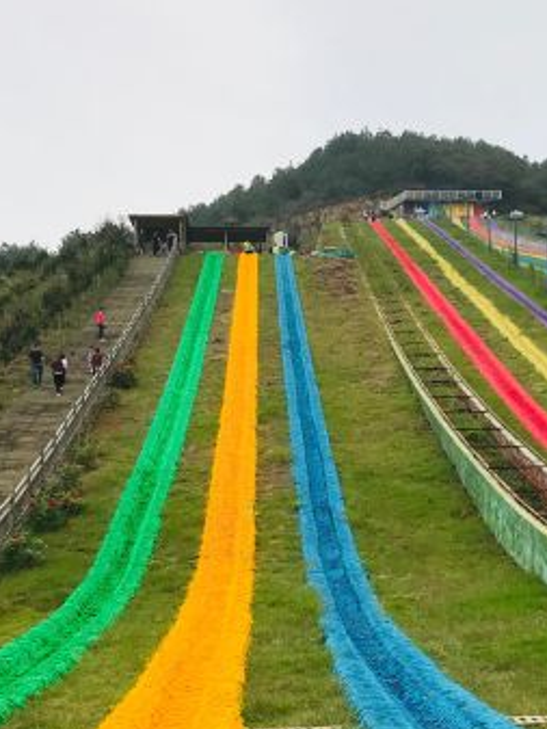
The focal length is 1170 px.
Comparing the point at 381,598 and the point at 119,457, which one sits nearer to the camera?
the point at 381,598

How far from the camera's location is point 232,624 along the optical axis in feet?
50.4

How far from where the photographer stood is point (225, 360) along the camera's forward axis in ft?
127

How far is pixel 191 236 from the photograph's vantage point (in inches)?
2670

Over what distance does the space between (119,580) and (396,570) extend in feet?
15.3

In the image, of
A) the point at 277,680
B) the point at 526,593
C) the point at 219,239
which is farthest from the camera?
the point at 219,239

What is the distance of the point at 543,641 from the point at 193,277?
134 feet

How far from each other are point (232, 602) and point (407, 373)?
18510mm

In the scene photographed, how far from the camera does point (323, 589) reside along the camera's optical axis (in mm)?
17667

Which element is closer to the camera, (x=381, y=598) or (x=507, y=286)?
(x=381, y=598)

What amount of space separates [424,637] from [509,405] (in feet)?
58.2

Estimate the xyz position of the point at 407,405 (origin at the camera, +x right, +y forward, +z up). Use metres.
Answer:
(3.67, 32.07, -1.12)

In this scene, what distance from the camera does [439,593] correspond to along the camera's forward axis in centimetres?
1762

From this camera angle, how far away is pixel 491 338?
40.6 m

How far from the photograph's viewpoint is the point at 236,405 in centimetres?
3325

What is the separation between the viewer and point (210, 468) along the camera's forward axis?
27607 millimetres

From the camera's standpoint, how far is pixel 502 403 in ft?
103

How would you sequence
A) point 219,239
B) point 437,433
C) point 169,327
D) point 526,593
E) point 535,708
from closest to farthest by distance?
point 535,708 → point 526,593 → point 437,433 → point 169,327 → point 219,239

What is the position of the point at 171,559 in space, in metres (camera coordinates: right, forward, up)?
(-1.83, 21.08, -3.50)

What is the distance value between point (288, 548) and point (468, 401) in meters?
11.1

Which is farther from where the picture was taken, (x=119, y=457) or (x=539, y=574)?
(x=119, y=457)

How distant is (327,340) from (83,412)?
39.5 ft

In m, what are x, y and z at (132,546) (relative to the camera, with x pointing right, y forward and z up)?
(-2.62, 21.98, -3.39)
